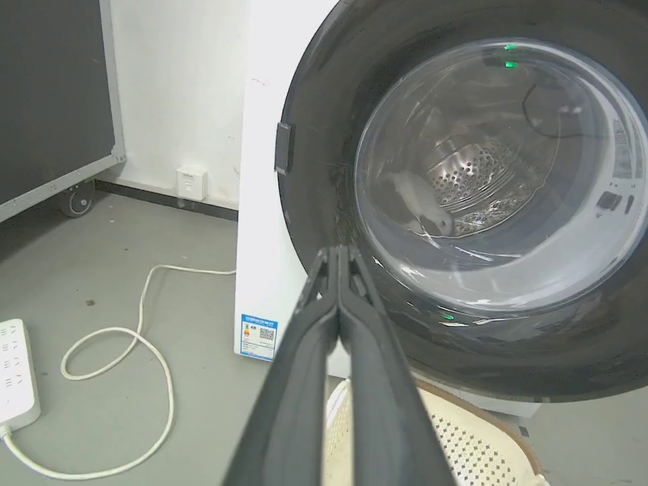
viewer distance to the door at (320, 194) - 0.446 metres
the surface at (480, 178) depth value - 0.448 metres
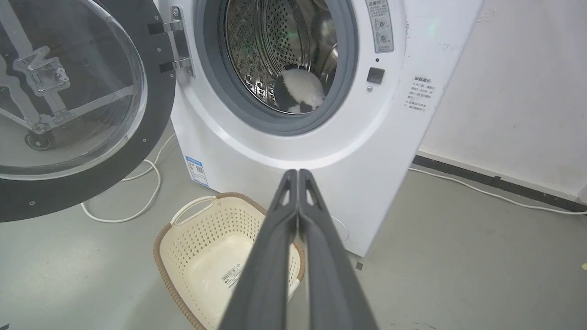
viewer distance to the surface at (480, 40) - 0.652 metres
the surface at (231, 253) depth value - 0.613 metres
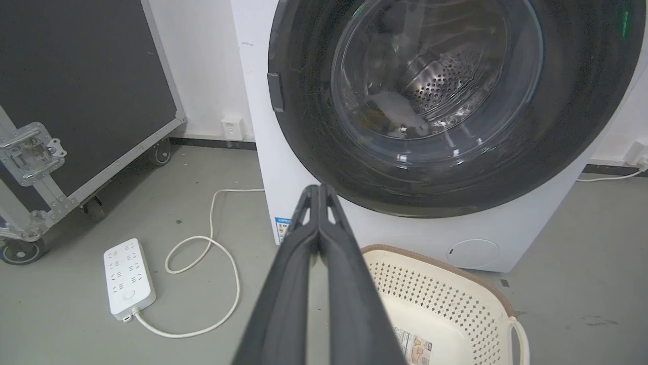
viewer distance to the perforated steel drum at (445, 86) - 0.410 metres
the surface at (558, 50) depth value - 0.305 metres
